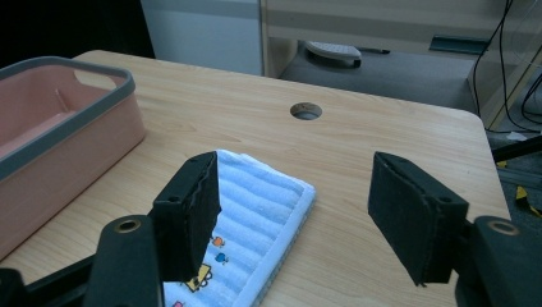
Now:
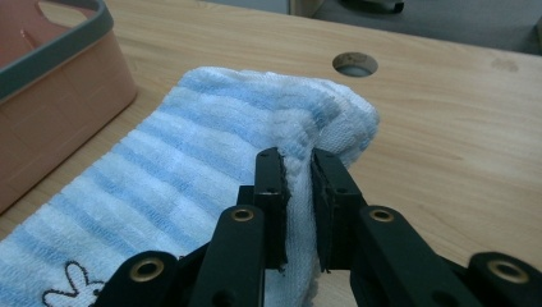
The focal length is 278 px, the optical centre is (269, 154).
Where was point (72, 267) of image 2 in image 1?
hidden
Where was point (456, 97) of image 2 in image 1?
[374, 132]
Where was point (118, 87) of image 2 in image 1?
[134, 129]
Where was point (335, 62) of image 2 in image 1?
[292, 109]
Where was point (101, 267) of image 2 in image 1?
hidden
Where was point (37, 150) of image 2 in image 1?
[80, 172]
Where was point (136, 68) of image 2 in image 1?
[143, 116]
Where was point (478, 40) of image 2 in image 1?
[423, 90]
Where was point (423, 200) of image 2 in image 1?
[347, 196]
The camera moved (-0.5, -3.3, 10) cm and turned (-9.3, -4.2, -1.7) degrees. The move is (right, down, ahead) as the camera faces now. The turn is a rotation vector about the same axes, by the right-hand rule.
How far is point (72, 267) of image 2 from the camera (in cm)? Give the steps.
Same point in image 1: hidden, so can't triangulate
Depth: about 9.7 cm
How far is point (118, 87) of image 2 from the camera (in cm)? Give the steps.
Same point in image 1: (134, 129)
Lens distortion: small
Without the rotation = (134, 129) rotated by (9.3, 4.2, 1.7) degrees = (156, 80)
Shift in x = 156 - 118 = 38 px
Pixels from centre = 156 - 269 = -113 px
Depth = (focal length * move right - pixels from centre * move ahead) / shift = (278 * (-0.5) - (-113) * 10) / 38 = (-139 - (-1130)) / 38 = 991 / 38 = 26.1 cm
